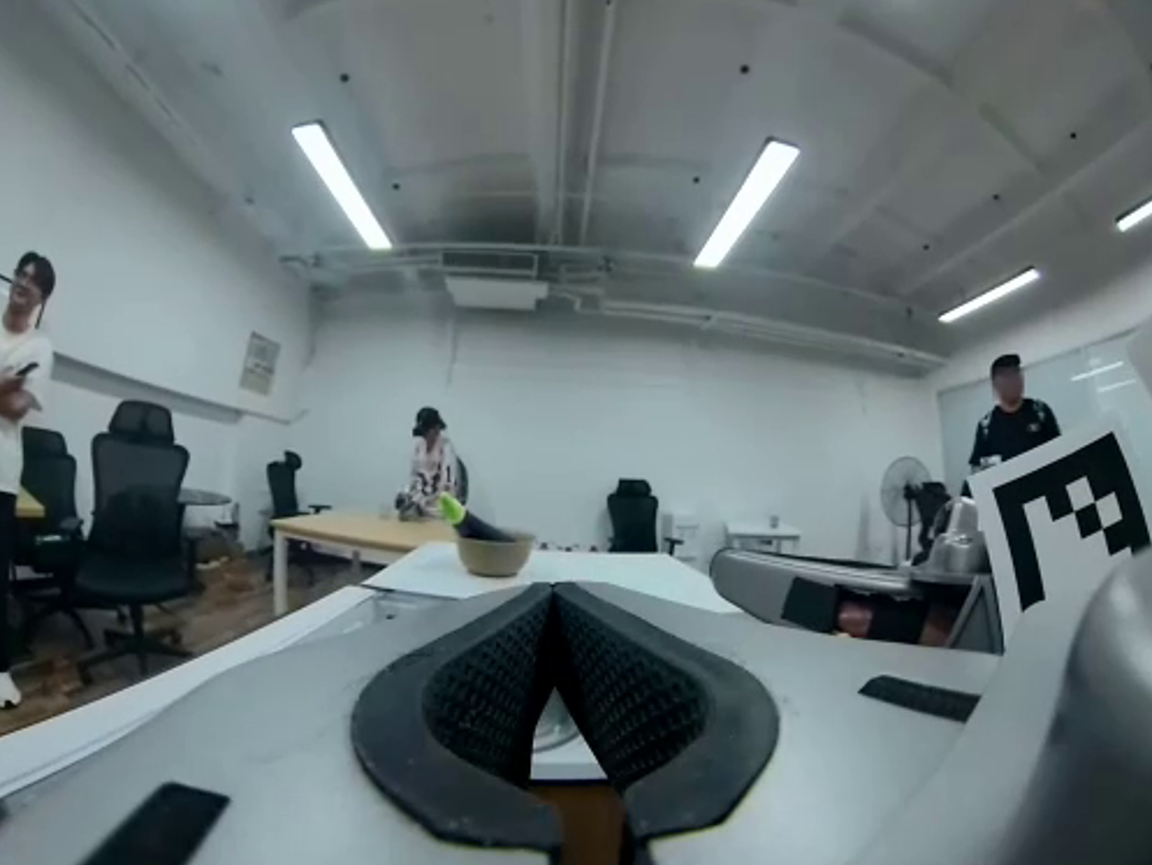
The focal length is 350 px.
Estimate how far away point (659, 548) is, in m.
3.236
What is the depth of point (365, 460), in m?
3.464
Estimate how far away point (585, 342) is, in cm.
367.7
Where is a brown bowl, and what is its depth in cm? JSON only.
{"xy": [483, 557], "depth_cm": 41.5}
